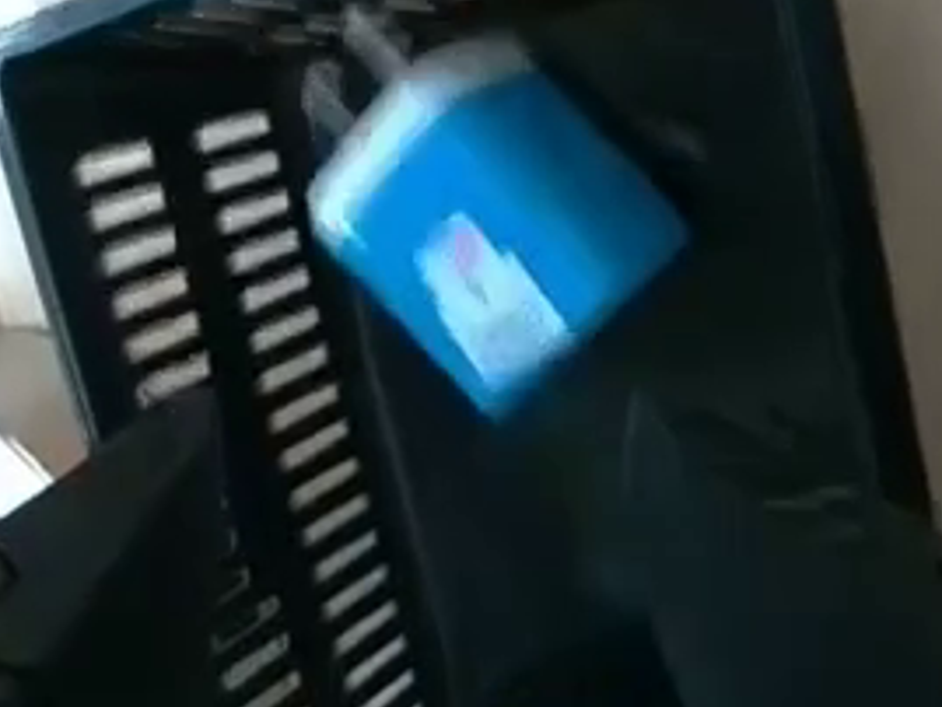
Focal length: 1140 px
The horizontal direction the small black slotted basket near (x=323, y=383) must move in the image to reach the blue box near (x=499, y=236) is right.
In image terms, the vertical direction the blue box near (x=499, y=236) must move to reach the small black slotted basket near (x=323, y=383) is down.
